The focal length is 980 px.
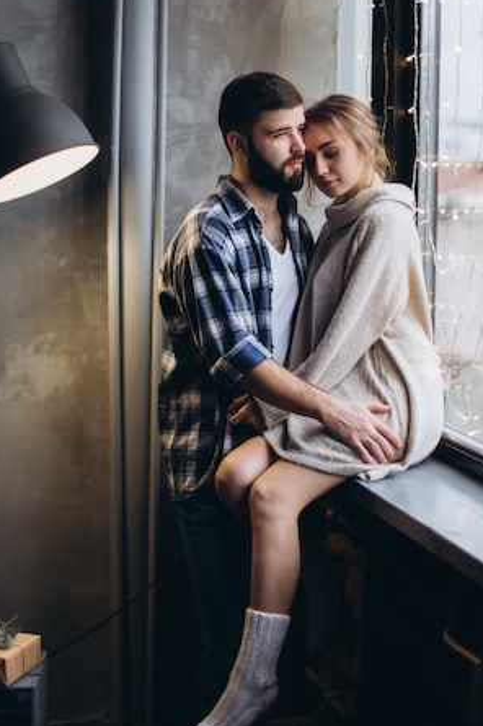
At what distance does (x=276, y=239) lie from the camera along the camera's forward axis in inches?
103

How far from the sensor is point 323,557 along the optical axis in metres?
2.69

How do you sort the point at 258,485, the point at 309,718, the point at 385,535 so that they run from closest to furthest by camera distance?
the point at 258,485
the point at 385,535
the point at 309,718

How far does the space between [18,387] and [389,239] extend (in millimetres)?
1363

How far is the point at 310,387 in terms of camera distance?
7.41 feet

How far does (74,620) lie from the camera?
3.16m

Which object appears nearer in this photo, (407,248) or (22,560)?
(407,248)

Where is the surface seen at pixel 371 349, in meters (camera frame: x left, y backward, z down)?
(-0.31, -2.32, -0.03)

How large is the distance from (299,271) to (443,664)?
1067mm

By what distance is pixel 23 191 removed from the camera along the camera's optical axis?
265 centimetres

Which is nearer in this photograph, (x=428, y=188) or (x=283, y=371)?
(x=283, y=371)

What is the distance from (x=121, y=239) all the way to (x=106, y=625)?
1254 millimetres

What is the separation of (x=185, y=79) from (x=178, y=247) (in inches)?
31.8

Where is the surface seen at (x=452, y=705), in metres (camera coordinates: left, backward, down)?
(-0.50, -2.31, 0.81)

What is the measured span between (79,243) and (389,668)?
1.57 m

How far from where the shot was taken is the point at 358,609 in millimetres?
2771

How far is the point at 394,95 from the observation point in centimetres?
282

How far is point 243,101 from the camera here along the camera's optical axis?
2.47 m

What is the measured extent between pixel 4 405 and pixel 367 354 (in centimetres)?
130

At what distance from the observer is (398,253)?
2275 millimetres

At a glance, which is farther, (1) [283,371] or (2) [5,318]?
(2) [5,318]

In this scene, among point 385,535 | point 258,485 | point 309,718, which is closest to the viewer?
point 258,485

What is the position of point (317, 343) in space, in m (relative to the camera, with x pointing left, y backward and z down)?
(-0.19, -2.41, -0.05)
